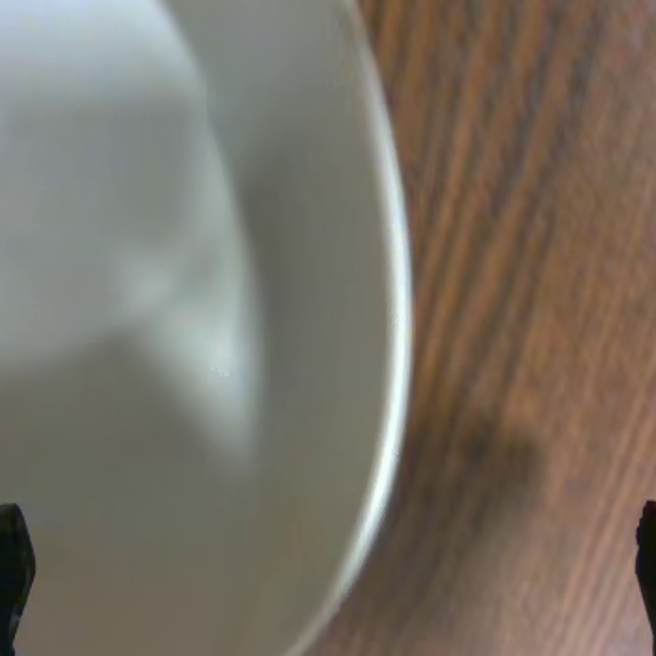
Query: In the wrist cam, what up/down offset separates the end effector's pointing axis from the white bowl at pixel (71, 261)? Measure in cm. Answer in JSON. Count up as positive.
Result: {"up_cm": 2.5}
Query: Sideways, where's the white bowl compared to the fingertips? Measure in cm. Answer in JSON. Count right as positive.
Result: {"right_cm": -5.8}
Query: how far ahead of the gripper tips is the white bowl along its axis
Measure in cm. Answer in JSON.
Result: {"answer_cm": 6.1}
